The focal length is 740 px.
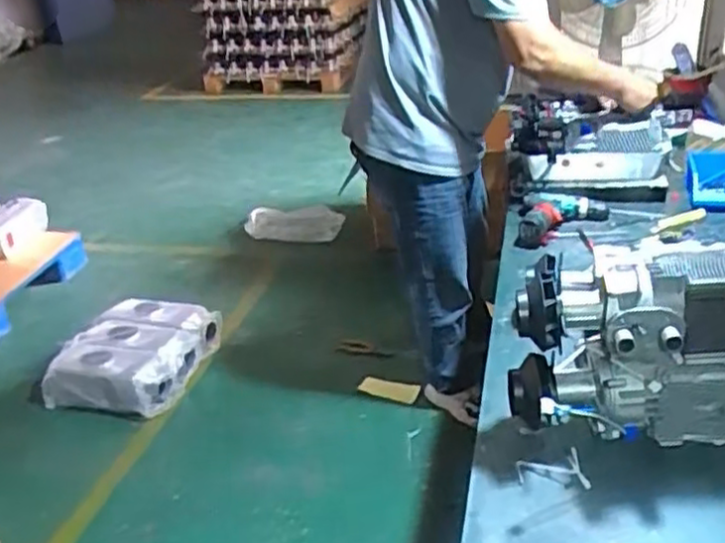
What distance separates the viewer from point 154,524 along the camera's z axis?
1892 millimetres

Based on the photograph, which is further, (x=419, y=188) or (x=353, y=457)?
(x=353, y=457)

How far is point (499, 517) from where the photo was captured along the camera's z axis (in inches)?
36.74

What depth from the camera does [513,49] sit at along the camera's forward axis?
1551mm

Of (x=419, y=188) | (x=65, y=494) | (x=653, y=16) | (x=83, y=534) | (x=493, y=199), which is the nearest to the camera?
(x=419, y=188)

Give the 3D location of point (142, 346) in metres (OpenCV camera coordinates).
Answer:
(-0.677, 0.231, 2.327)

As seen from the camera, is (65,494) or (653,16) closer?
(65,494)

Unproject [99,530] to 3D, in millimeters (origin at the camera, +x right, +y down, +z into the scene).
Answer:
(-648, 641, 1871)

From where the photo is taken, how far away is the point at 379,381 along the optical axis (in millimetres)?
2391

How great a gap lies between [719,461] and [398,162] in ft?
3.071

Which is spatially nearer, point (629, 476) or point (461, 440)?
point (629, 476)

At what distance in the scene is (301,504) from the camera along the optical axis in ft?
6.233

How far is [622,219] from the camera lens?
161.5 centimetres

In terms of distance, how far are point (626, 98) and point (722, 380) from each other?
885 mm

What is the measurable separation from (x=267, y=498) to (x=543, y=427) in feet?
3.530

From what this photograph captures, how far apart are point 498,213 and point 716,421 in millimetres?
1919

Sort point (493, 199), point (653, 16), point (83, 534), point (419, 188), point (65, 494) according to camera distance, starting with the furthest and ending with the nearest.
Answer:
point (493, 199)
point (653, 16)
point (65, 494)
point (83, 534)
point (419, 188)

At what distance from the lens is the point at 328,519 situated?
186.6 cm

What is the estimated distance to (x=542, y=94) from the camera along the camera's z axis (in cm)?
191.4

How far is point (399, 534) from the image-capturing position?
179.7 cm

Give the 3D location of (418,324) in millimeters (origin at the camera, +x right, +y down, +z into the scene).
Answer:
(152, 145, 2013)

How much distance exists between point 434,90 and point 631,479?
91.1 centimetres

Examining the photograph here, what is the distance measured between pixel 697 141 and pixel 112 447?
71.50 inches
